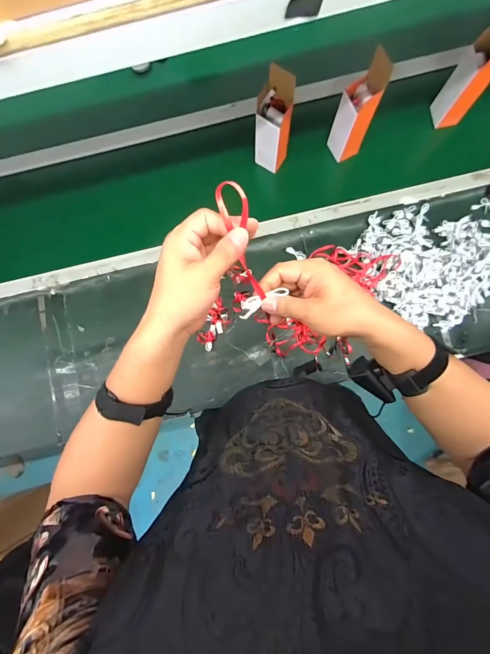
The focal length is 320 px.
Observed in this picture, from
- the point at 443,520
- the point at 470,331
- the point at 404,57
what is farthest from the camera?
the point at 404,57

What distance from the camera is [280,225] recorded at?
0.82 metres

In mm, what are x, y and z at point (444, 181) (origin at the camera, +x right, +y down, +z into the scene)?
(531, -385, 841)

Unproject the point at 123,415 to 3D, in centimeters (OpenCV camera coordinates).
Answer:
(-12.5, 9.1, 32.7)

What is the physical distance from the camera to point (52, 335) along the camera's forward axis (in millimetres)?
852

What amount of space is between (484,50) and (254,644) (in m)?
1.02

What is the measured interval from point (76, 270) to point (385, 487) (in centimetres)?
89.7

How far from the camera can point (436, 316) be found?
76.4 cm

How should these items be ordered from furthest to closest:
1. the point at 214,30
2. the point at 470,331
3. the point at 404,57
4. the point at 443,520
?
the point at 404,57 → the point at 470,331 → the point at 214,30 → the point at 443,520

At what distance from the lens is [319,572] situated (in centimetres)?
21.2

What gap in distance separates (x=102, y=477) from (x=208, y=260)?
265 mm

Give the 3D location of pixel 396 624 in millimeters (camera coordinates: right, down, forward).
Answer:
(87, 170, 181)

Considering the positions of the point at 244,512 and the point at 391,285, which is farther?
the point at 391,285

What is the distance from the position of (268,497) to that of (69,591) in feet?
0.57

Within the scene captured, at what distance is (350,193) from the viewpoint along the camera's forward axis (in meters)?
1.11

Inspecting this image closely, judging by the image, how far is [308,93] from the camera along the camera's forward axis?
2.659 feet

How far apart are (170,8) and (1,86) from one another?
203 mm

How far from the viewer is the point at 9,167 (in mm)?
1015

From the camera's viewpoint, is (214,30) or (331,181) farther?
(331,181)

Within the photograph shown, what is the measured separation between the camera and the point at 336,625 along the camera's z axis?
0.598 ft

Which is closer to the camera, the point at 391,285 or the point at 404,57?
the point at 391,285

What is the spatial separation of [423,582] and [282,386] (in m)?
0.32

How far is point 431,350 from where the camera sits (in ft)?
1.14
